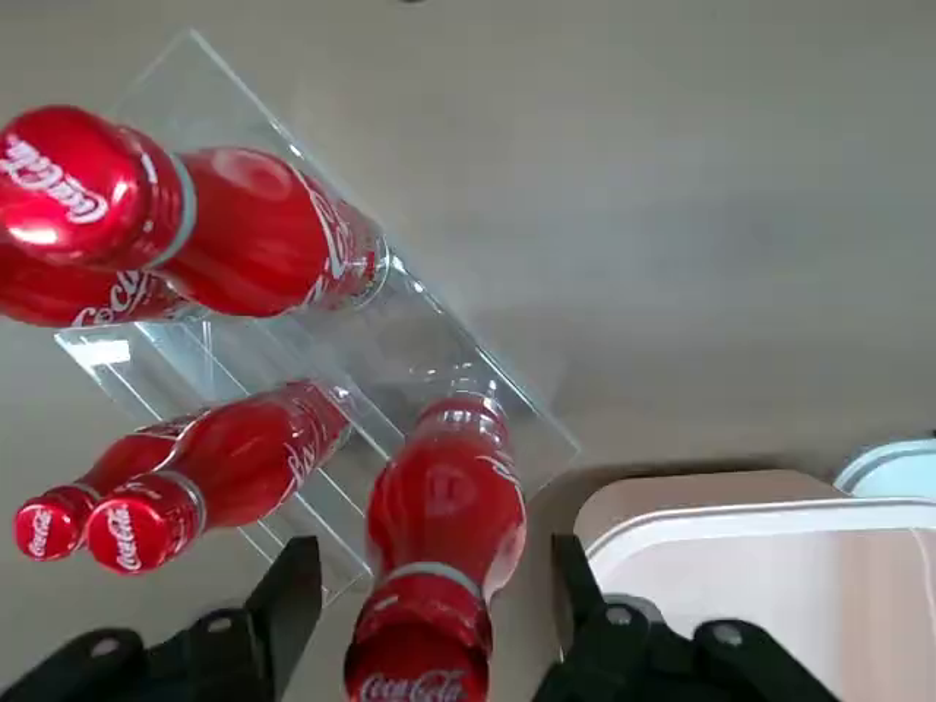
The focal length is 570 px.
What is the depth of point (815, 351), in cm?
41.1
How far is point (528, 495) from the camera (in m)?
0.435
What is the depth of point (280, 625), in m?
0.115
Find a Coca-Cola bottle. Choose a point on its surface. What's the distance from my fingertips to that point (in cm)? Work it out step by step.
Where the fingertips would meet: pixel (438, 551), depth ≈ 15.6 cm
Coca-Cola bottle: pixel (252, 449), depth ≈ 22.3 cm
Forward = object depth - fingertip depth = 22.3 - 15.6 = 6.7 cm
Right of the fingertips ≈ -7.7 cm
Down from the fingertips ≈ -1.7 cm
Total distance = sqrt(forward^2 + right^2 + down^2) = sqrt(6.7^2 + (-7.7)^2 + (-1.7)^2) = 10.3 cm
